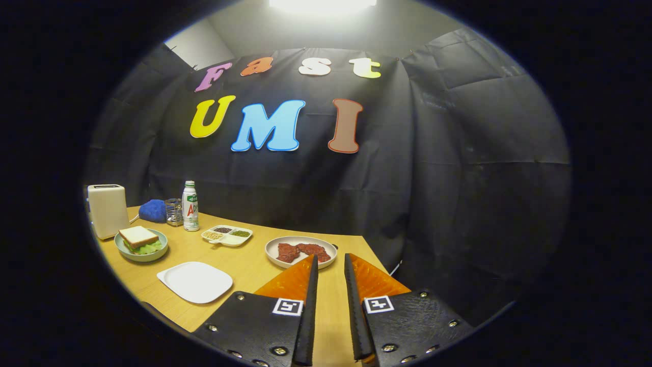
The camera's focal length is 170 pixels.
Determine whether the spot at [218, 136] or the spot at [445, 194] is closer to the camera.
spot at [445, 194]

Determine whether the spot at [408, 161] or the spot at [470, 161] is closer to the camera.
spot at [470, 161]

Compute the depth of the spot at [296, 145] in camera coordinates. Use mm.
689

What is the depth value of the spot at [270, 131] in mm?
686

